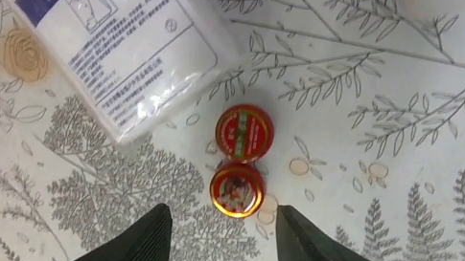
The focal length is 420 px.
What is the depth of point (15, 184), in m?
0.237
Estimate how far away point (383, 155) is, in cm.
17.6
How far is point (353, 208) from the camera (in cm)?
18.7
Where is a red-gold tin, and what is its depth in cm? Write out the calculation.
Pixel: (245, 131)
Opposite edges: (244, 104), (244, 163)
Apparent size = 163 - 104 = 59 px
Physical size ≈ 2.6 cm
Depth = focal length × physical size / apparent size = 420 × 2.6 / 59 = 18.5 cm
